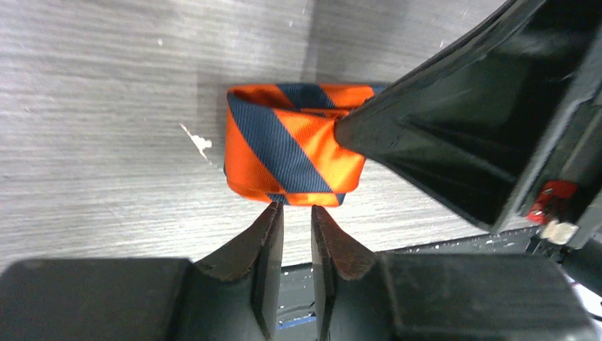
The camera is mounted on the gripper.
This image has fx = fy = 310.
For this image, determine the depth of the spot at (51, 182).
About 15 cm

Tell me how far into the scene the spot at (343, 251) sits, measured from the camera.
About 9 cm

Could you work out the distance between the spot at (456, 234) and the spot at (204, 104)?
About 28 cm

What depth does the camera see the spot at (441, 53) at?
About 13 cm

